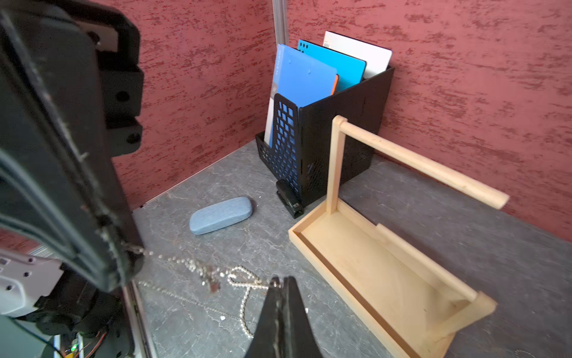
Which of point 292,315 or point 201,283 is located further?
point 201,283

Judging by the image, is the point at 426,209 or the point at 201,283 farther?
the point at 426,209

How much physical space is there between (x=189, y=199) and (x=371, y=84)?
1.817 ft

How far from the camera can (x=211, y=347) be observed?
35.5cm

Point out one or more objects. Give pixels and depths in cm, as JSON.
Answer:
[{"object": "stand", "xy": [371, 272], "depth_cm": 41.0}]

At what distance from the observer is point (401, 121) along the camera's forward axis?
22.10 inches

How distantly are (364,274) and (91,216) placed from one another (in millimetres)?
455

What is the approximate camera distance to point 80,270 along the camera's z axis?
6.2 cm

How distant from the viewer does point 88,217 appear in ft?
0.176

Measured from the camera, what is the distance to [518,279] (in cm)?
37.9

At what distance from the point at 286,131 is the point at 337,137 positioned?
11.3cm

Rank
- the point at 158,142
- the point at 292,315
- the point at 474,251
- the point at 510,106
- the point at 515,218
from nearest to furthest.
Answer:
the point at 292,315 → the point at 510,106 → the point at 474,251 → the point at 515,218 → the point at 158,142

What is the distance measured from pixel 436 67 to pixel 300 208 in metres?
0.425

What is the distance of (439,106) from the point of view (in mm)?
474

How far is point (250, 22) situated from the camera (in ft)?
2.106

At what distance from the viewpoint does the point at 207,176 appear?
0.664 meters

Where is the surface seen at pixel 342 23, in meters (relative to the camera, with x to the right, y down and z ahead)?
(0.165, -0.390, 0.552)

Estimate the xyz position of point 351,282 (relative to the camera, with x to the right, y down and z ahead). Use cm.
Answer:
(13.8, 20.1, 40.1)
